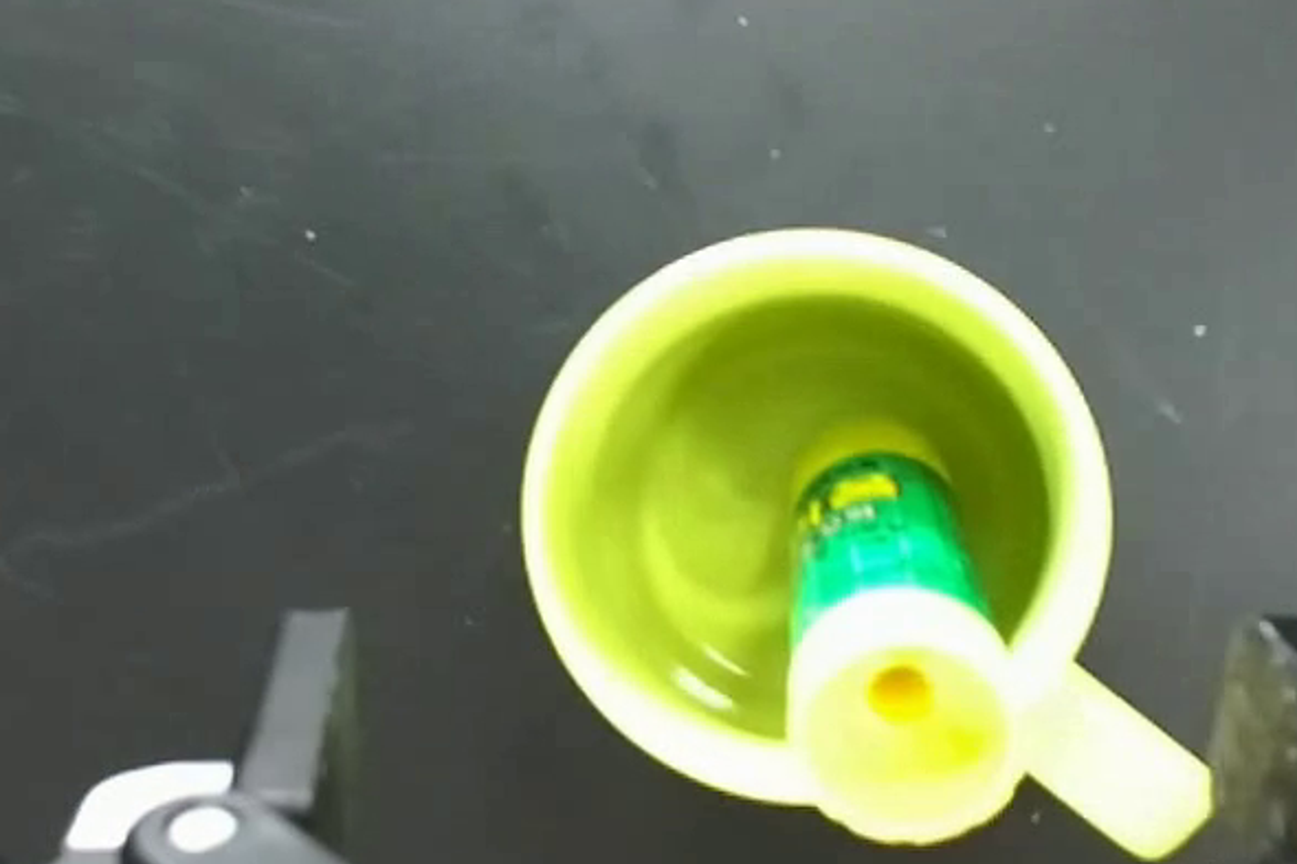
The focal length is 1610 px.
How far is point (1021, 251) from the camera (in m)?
0.325
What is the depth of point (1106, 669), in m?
0.320
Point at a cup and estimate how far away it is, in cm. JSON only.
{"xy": [812, 333], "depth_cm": 28.7}
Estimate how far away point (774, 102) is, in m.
0.338
